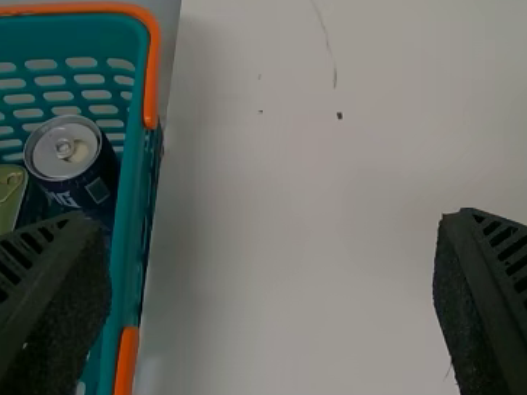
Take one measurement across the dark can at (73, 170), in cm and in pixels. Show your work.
Actual span ≈ 6.2 cm
Endpoints: (60, 205), (93, 123)
Span in pixels = √((93 - 60)² + (205 - 123)²) = 88 px
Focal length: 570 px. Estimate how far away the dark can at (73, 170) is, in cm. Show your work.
Distance from the camera = focal length × actual span / span in pixels = 570 × 6.2 / 88 = 40.2 cm
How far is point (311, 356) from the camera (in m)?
0.334
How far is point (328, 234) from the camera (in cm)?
37.2
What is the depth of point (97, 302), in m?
0.112
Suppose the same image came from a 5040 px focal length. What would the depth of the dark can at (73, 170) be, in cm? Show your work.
Distance from the camera = focal length × actual span / span in pixels = 5040 × 6.2 / 88 = 355.1 cm
